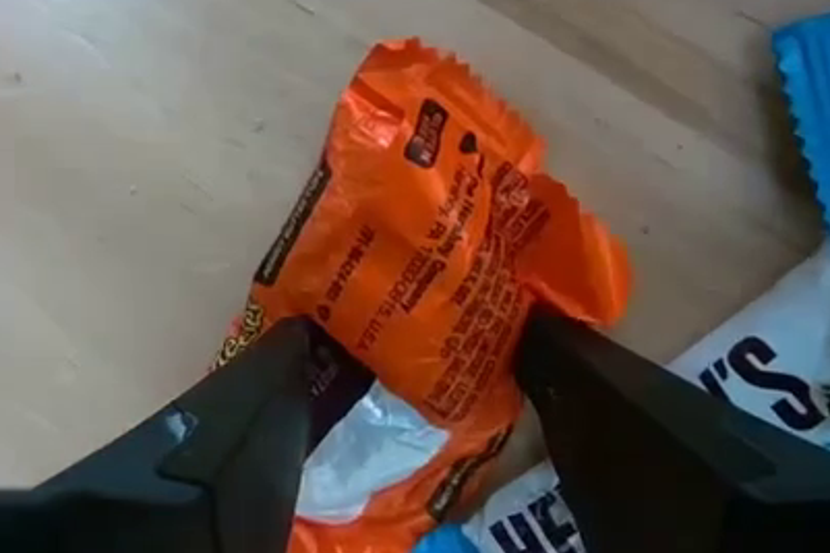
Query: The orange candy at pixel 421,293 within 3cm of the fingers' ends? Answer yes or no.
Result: Yes.
